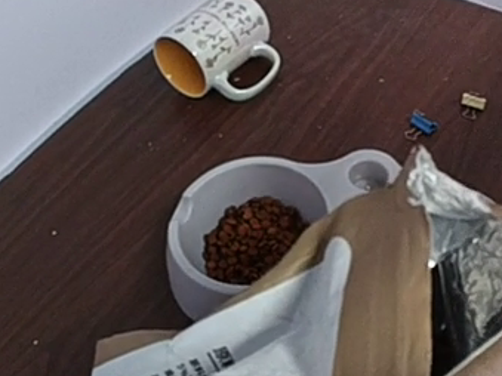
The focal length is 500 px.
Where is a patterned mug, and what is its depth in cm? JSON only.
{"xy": [224, 34], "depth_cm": 52.4}
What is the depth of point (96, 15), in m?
0.59
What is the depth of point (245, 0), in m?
0.55
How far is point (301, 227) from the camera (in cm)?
43.1
